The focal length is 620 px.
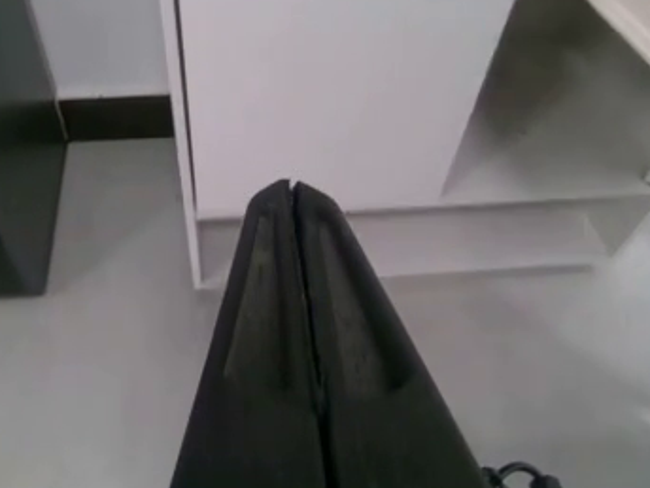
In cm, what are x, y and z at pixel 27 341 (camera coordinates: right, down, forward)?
(-33.4, 11.0, 65.9)

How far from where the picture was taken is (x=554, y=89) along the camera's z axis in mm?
765

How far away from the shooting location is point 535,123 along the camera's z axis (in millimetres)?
729

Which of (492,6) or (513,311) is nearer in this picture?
(492,6)

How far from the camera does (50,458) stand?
1.928ft

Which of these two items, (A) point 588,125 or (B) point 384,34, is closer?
(B) point 384,34

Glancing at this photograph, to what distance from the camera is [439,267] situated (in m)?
0.753

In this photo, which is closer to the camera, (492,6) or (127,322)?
(492,6)

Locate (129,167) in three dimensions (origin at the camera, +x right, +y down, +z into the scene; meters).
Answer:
(-0.272, -0.106, 0.830)

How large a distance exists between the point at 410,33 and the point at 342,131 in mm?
106

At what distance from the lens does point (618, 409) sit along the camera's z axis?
2.319 ft

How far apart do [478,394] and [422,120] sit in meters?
0.315

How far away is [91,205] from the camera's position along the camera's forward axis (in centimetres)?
78.5

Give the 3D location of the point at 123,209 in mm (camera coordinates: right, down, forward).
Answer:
(-265, -46, 786)

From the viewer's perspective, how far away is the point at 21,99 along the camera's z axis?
2.120 feet

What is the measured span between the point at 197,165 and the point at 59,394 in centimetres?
29.5

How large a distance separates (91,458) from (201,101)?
0.369m

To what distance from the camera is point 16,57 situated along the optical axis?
0.629 m

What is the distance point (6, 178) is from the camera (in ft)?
1.925

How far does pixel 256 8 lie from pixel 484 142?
35.7 centimetres

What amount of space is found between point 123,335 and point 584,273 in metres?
0.562
